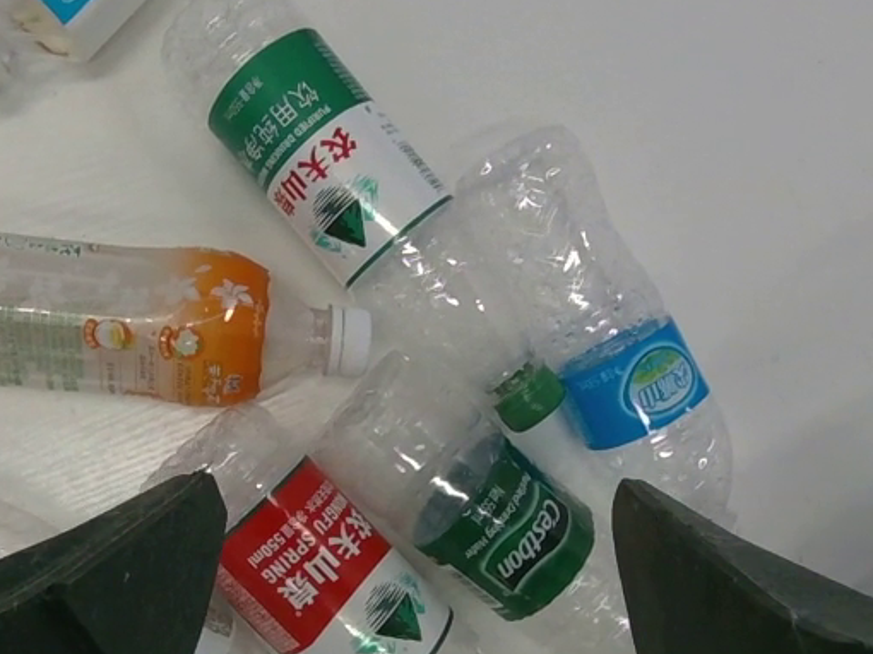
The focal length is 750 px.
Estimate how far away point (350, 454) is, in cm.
31.0
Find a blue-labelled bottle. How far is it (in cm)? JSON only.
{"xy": [627, 379], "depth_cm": 32.6}
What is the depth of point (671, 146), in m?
0.408
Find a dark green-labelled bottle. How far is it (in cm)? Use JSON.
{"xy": [504, 533], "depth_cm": 30.1}
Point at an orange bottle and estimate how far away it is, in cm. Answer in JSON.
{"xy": [11, 305], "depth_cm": 26.2}
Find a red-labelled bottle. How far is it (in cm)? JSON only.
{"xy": [327, 588], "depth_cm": 28.0}
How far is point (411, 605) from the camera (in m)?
0.295
